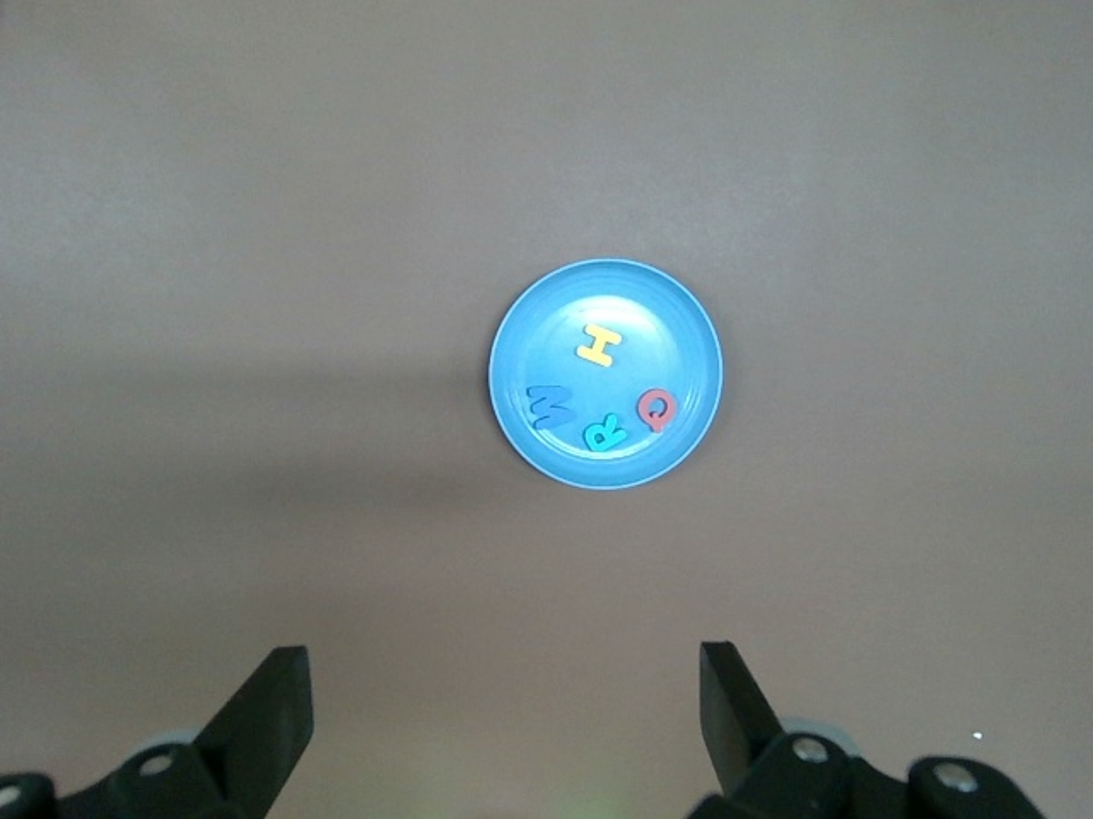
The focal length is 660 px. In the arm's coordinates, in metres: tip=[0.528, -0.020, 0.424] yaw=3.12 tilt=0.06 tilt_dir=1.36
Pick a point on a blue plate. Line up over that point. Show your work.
Blue plate: at (605, 359)
Where the gripper would land: (538, 395)
Offset right in the image ≈ 0.058 m
Offset up in the image ≈ 0.031 m
Image right, in the arm's axes = (cos(yaw), sin(yaw)) = (cos(3.12), sin(3.12)) = (-1.000, 0.022)
Image up, in the arm's axes = (-sin(yaw), cos(yaw)) = (-0.022, -1.000)
Move = offset right × image right + offset up × image up = 0.058 × (-1.000, 0.022) + 0.031 × (-0.022, -1.000) = (-0.059, -0.030) m
New position = tip + move = (0.528, -0.020) + (-0.059, -0.030) = (0.469, -0.050) m
Distance to move = √((-0.059)² + (-0.030)²) = 0.066 m
Lined up to begin with (within 0.02 m)? 0.066 ≥ 0.02, so no
